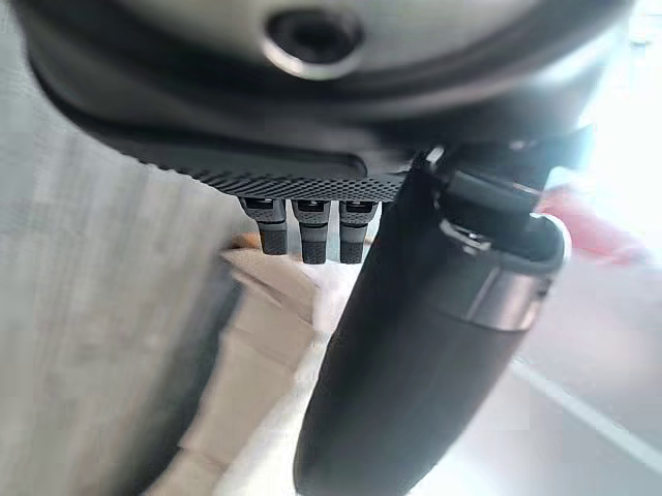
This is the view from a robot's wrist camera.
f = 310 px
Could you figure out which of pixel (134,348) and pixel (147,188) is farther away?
Pixel (134,348).
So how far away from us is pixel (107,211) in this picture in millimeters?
Somewhere near 762 mm.
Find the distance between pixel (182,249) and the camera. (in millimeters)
Its depth is about 1027 mm.
